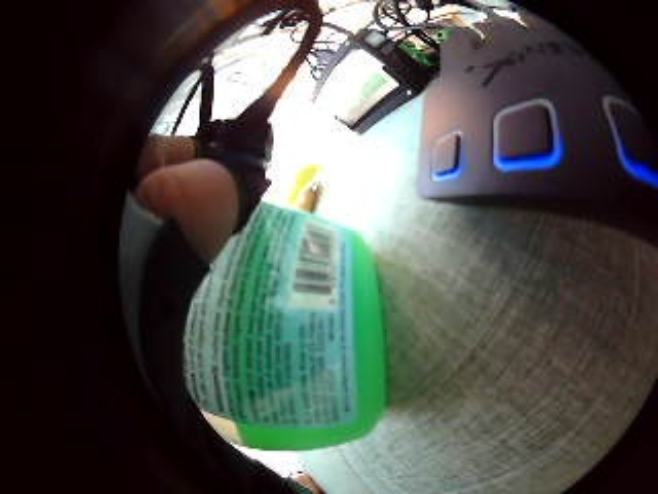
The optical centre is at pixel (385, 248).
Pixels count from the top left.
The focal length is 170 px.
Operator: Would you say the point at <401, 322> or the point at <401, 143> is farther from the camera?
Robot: point at <401, 143>
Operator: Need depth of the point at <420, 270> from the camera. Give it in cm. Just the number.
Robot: 6.7
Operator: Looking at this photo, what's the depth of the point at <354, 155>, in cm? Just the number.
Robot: 18.5
